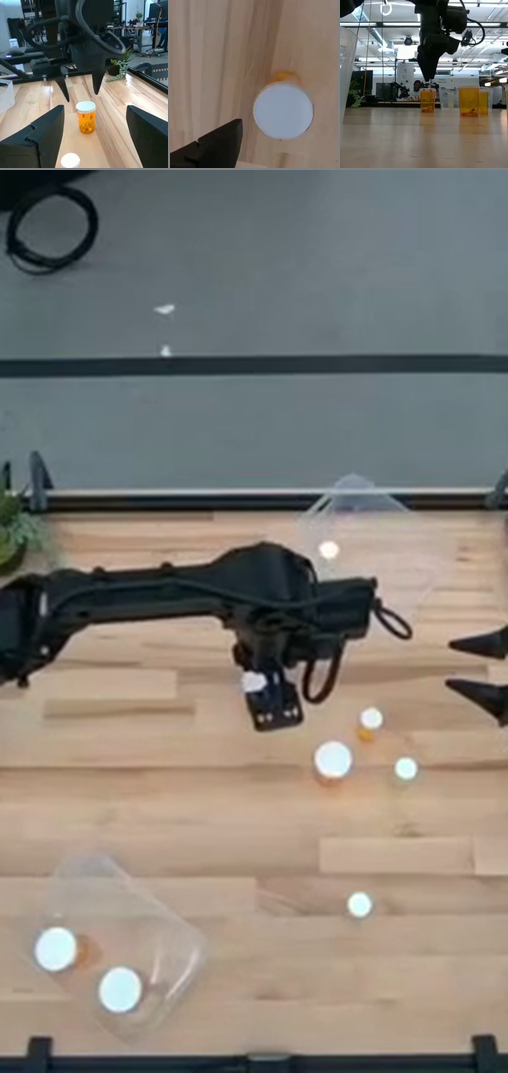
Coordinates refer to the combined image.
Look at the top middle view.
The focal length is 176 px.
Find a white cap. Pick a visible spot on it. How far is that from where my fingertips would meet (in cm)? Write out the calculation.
Where the fingertips would meet: pixel (296, 129), depth ≈ 11.0 cm
White cap: pixel (283, 110), depth ≈ 13.9 cm
Ahead = object depth − fingertip depth = 13.9 − 11.0 = 2.9 cm
Right of the fingertips ≈ -0.8 cm
Down from the fingertips ≈ -1.0 cm
Total distance = √(ahead² + right² + down²) = √(2.9² + (-0.8)² + (-1.0)²) = 3.2 cm
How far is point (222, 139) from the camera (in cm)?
7.8
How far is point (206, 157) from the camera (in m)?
0.064
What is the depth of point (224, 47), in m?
0.185
